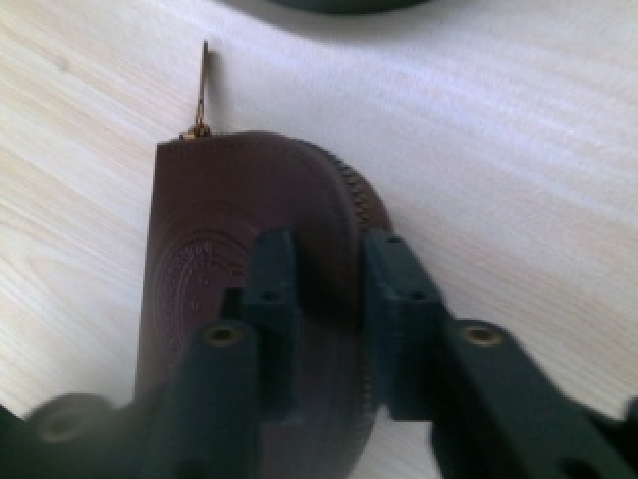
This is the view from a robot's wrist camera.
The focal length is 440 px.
<question>Give me the range from the camera to the spot at (160, 43).</question>
<answer>6 inches.</answer>
<question>How much distance lies between the spot at (133, 29) and the spot at (17, 137), point to point?</question>
<answer>3 inches.</answer>
<question>Is the spot at (133, 29) less than 10 inches away from where the picture was taken? Yes or no?</question>
<answer>Yes.</answer>
<question>Please tell me the depth of the spot at (392, 371) as seen from the camera.</question>
<answer>3 inches.</answer>
